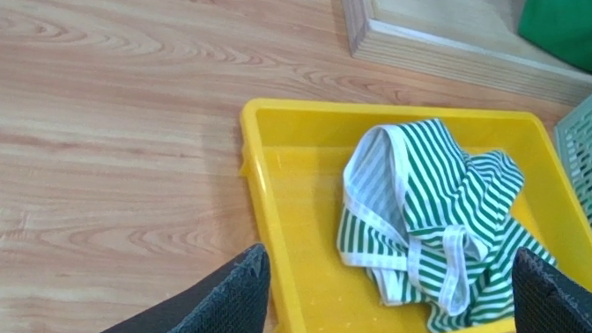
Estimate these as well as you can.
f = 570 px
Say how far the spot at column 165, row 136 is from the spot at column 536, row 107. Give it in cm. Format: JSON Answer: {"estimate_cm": 51.3}
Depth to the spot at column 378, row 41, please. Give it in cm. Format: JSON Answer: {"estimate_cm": 67.0}
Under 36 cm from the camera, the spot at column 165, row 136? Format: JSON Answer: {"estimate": false}
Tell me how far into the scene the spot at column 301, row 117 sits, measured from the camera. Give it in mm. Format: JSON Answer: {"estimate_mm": 546}
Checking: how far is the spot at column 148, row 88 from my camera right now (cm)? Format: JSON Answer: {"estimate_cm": 57.0}
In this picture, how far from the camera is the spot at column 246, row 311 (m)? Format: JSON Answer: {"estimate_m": 0.125}
